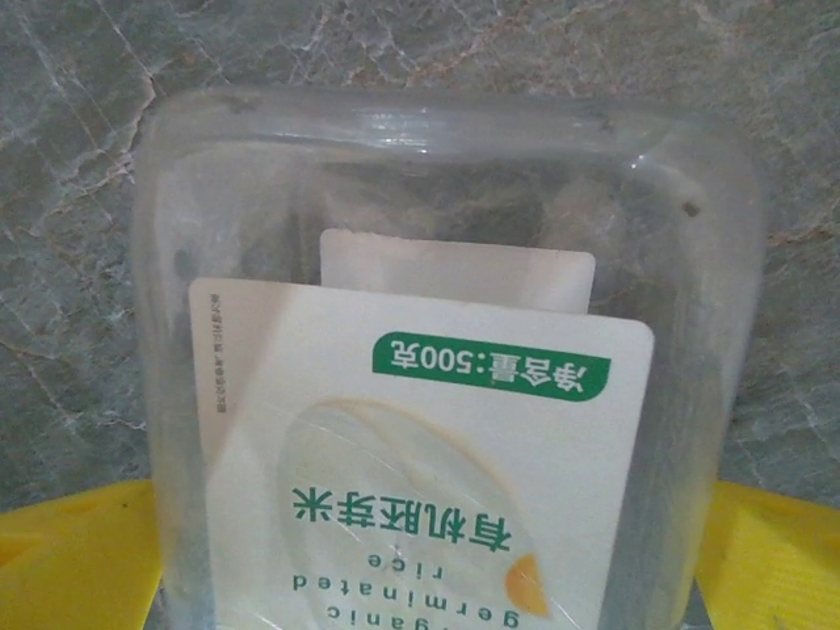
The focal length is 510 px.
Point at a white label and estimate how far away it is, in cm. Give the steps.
Location: (418, 456)
Endpoints: (206, 454), (630, 454)
Span in the image = 630 - 206 = 424 px
True span ~ 6.2 cm
Depth = focal length * true span / span in the image = 510 * 6.2 / 424 = 7.5 cm
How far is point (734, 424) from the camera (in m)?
0.115
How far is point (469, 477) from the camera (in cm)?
7.1
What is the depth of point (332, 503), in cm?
7.6
